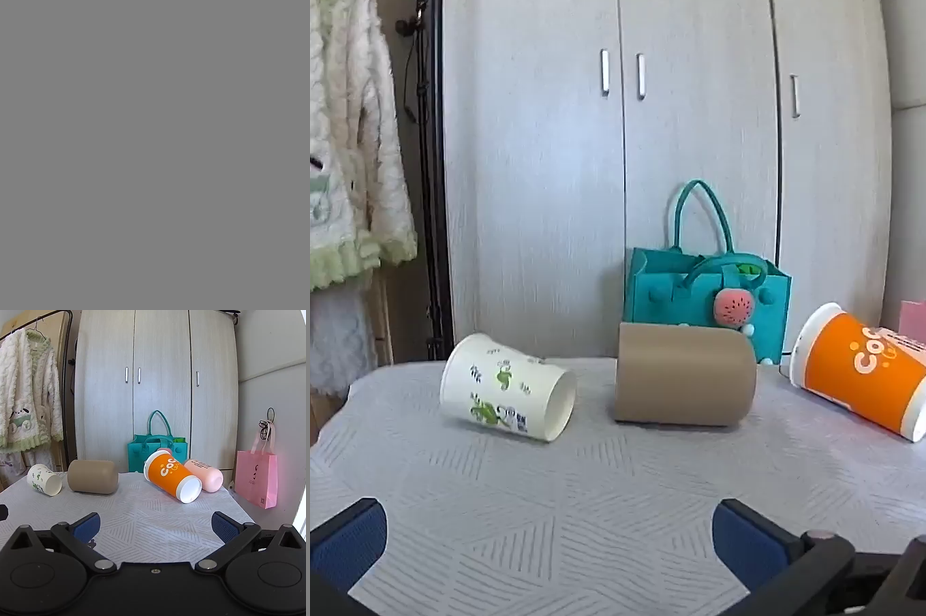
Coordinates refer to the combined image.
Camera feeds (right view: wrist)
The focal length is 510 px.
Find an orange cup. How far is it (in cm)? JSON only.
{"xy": [869, 373], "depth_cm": 35.5}
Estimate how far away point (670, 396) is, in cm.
35.4
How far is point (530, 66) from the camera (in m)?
0.829
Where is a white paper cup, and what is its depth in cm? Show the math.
Location: (508, 388)
Opposite edges: (443, 370), (574, 404)
Apparent span = sqrt((574 - 443)^2 + (404 - 370)^2) = 135 px
True span ≈ 9.8 cm
Depth = focal length * true span / apparent span = 510 * 9.8 / 135 = 37.0 cm
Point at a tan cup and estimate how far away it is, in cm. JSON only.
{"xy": [683, 375], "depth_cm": 35.0}
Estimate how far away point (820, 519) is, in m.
0.262
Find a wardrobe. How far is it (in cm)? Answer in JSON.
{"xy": [675, 135], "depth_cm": 89.5}
